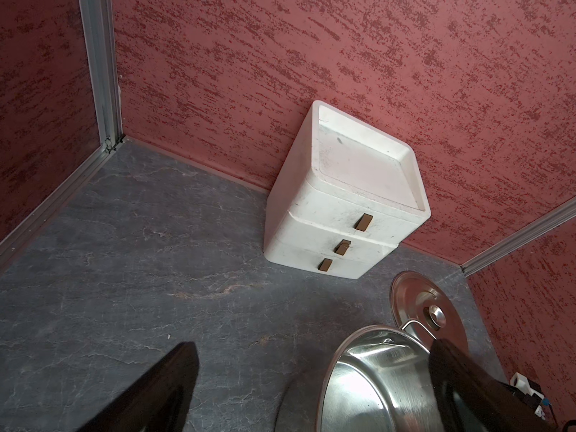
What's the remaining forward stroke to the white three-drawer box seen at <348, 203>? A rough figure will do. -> 33 centimetres
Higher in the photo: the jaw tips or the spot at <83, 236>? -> the spot at <83, 236>
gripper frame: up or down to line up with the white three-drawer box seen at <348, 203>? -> down
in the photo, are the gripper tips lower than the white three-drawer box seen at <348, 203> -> yes
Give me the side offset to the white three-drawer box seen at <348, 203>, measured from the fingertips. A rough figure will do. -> 6 centimetres to the right
